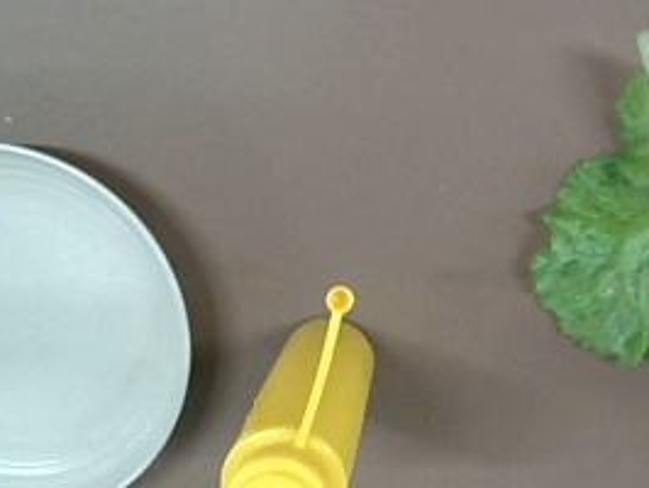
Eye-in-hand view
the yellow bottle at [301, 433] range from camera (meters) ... 0.367
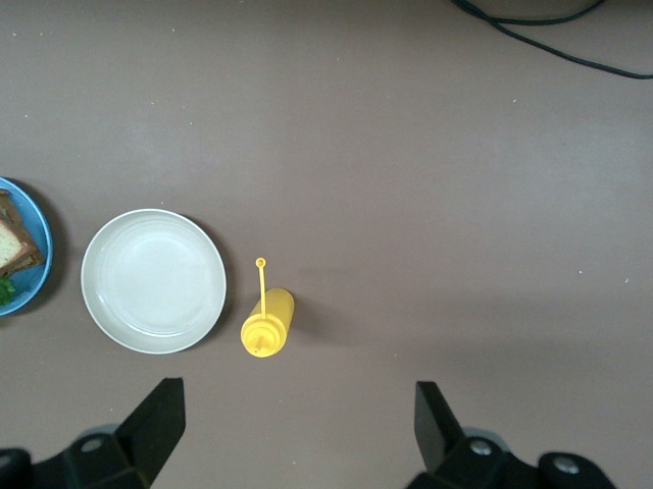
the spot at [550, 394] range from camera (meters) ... 0.557
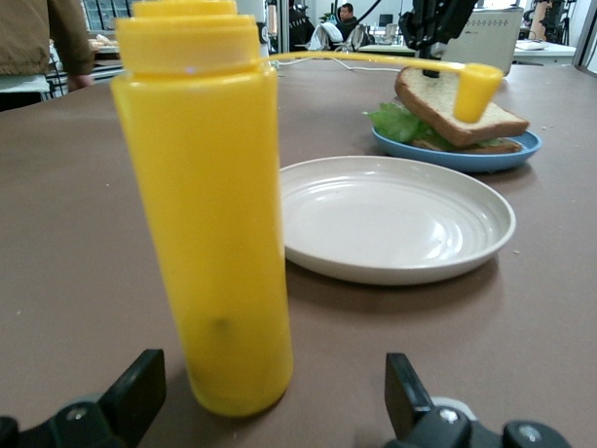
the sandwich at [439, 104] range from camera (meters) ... 0.420
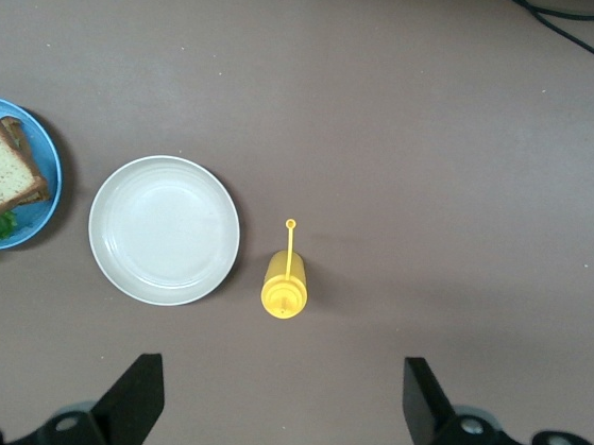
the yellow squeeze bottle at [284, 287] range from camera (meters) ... 0.421
